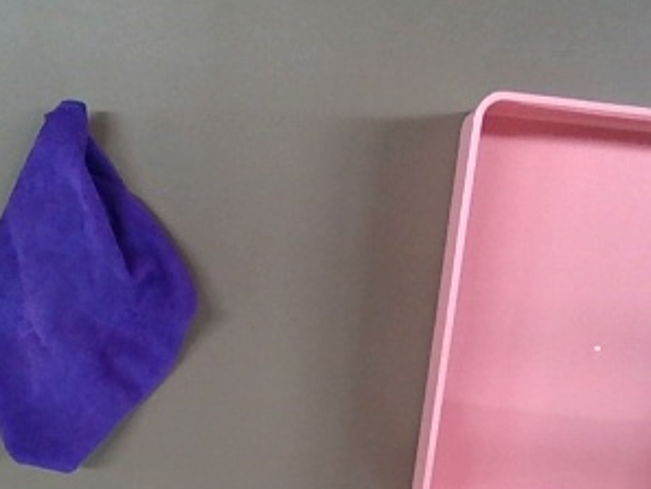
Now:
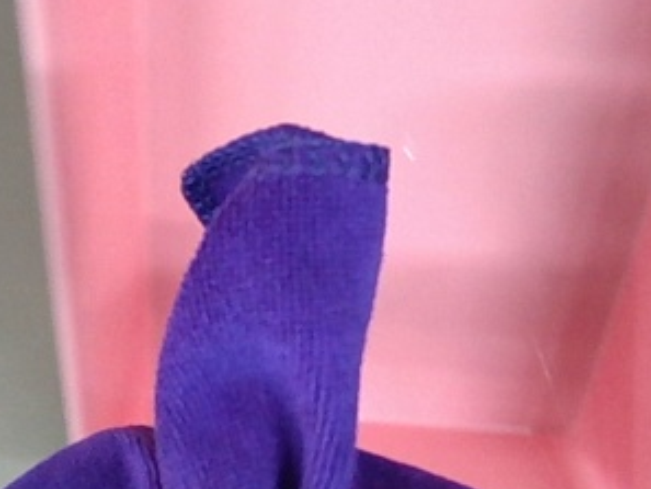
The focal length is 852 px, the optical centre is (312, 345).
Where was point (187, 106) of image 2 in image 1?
[463, 323]
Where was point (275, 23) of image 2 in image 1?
[520, 276]
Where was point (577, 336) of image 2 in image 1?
out of view
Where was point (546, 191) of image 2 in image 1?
out of view
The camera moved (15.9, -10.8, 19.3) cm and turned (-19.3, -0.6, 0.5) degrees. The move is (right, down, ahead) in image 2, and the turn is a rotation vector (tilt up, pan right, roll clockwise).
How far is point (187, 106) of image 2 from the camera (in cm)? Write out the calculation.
Same point in image 1: (463, 323)
Lens distortion: small
Corrected for the turn = (463, 323) rotated by (19.3, 0.6, -0.5) degrees = (482, 20)
Parallax in x = 482 - 187 = 295 px
Pixels from centre = 482 - 312 = 170 px
Depth = (focal length * move right - pixels from centre * move ahead) / parallax = (852 * 15.9 - 170 * 19.3) / 295 = (13546.8 - 3281) / 295 = 10265.8 / 295 = 34.8 cm
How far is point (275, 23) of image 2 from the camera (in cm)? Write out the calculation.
Same point in image 1: (520, 276)
Lens distortion: small
Corrected for the turn = (520, 276) rotated by (19.3, 0.6, -0.5) degrees = (547, -36)
Parallax in x = 547 - 275 = 272 px
Pixels from centre = 547 - 312 = 235 px
Depth = (focal length * move right - pixels from centre * move ahead) / parallax = (852 * 15.9 - 235 * 19.3) / 272 = (13546.8 - 4535.5) / 272 = 9011.3 / 272 = 33.1 cm
